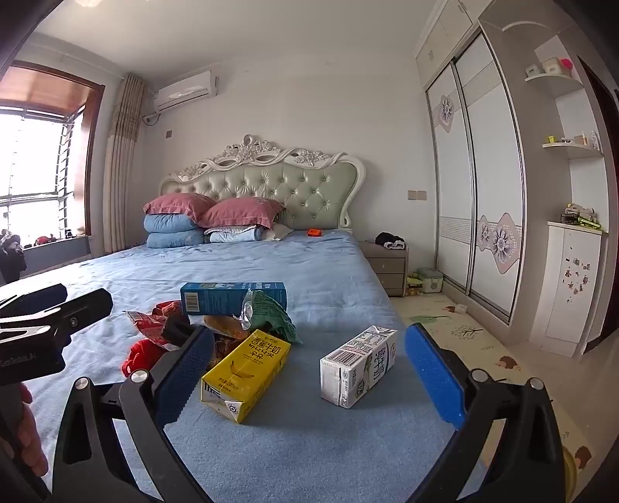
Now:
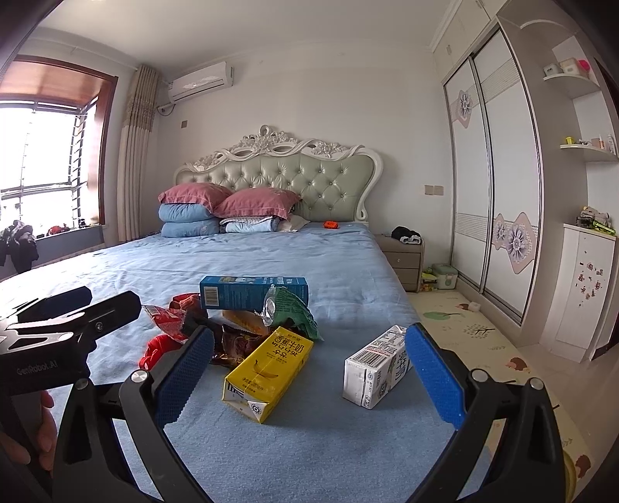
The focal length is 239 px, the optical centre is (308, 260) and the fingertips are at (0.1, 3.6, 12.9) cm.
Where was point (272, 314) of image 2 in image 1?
[250, 318]
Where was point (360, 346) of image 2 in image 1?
[337, 346]
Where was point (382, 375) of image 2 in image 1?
[358, 373]
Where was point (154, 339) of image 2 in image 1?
[136, 344]
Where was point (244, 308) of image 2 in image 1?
[224, 313]
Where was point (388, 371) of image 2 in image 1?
[364, 369]
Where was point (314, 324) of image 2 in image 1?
[292, 327]
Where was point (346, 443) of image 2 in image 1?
[324, 442]
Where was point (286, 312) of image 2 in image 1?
[264, 316]
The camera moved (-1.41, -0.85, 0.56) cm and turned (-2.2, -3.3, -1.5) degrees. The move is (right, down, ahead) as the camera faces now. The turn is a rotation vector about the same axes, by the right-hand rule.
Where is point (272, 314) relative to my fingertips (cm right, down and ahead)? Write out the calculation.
In image 1: (250, 318)
Lens distortion: small
Corrected for the turn = (250, 318) rotated by (2.2, 3.3, 1.5) degrees = (263, 306)
Shift in x = 263 - 272 = -9 px, too small to triangulate
Depth by eye ~ 31.4 cm
Right of the camera ~ -4.8 cm
Down from the camera ~ 7.4 cm
From the fingertips = (right, down, depth) - fingertips = (-4.8, 7.4, 31.4) - (0.1, 3.6, 12.9) = (-4.9, 3.8, 18.5) cm
If I closed now, would that point be between the fingertips? no
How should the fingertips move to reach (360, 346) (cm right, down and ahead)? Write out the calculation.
In image 1: (337, 346)
Lens distortion: too large to triangulate
Depth by eye ~ 33.0 cm
Right of the camera ~ 7.7 cm
Down from the camera ~ 12.7 cm
From the fingertips = (right, down, depth) - fingertips = (7.7, 12.7, 33.0) - (0.1, 3.6, 12.9) = (7.6, 9.1, 20.1) cm
If I closed now, would that point be between the fingertips? no
